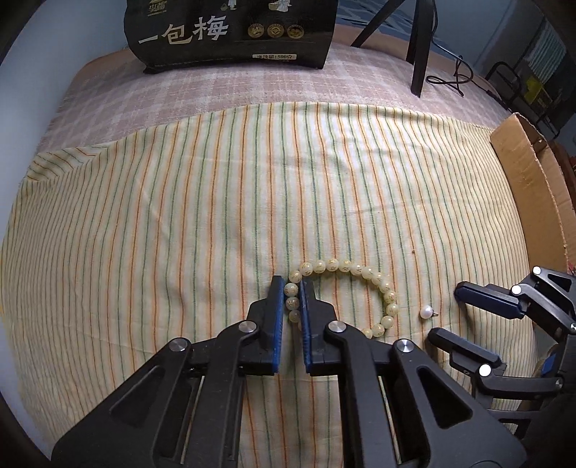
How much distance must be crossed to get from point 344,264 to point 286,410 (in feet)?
0.308

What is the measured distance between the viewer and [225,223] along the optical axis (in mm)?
128

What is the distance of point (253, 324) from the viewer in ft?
0.263

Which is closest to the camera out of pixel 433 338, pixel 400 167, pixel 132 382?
pixel 132 382

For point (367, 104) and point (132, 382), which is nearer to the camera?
point (132, 382)

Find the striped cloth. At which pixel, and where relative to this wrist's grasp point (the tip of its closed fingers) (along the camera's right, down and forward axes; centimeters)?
[180, 234], offset (-6.5, -3.0, -0.8)

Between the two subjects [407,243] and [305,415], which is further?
[407,243]

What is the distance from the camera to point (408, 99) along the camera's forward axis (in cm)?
19.4

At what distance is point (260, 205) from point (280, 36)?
6.99 inches

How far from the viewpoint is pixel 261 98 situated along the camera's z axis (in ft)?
0.552

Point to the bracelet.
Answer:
(345, 284)

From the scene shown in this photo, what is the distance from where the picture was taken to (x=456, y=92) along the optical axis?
233mm

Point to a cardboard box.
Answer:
(532, 187)

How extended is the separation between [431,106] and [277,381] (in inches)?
12.21

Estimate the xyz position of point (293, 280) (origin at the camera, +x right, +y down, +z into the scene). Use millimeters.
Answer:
(2, 29, 119)

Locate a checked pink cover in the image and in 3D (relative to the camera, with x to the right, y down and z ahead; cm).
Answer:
[216,90], at (-6.7, -12.8, 17.1)

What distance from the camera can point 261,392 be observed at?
9.7cm

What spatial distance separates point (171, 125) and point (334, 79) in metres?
0.167

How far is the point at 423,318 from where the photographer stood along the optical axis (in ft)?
0.374

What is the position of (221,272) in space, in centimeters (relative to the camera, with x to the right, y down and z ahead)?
(-3.7, 2.5, 11.8)

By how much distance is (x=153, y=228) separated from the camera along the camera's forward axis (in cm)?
12.2
